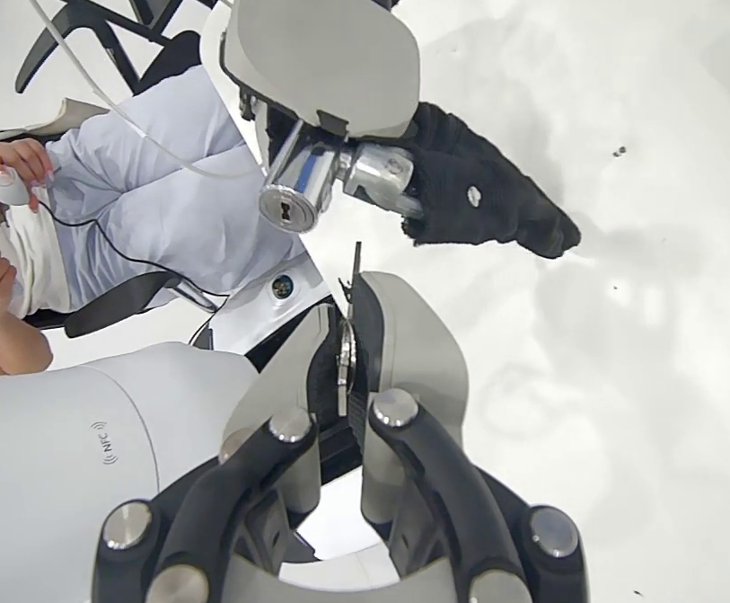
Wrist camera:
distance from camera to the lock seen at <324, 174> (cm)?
13 cm.
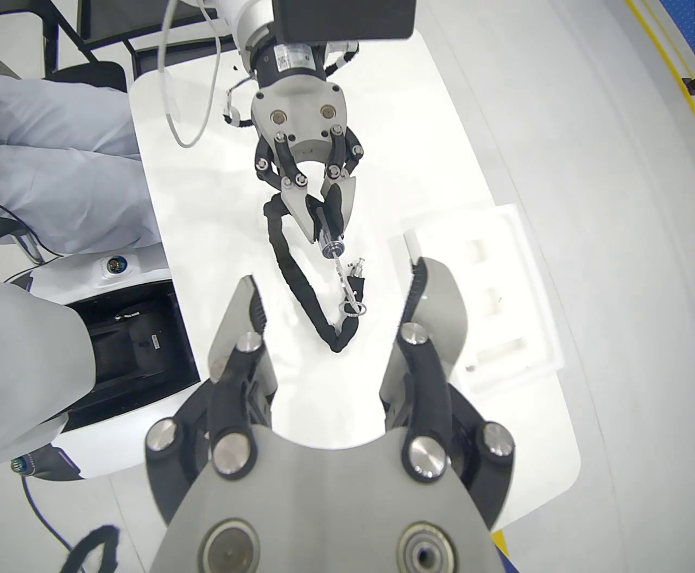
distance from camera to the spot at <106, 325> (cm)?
68 cm.
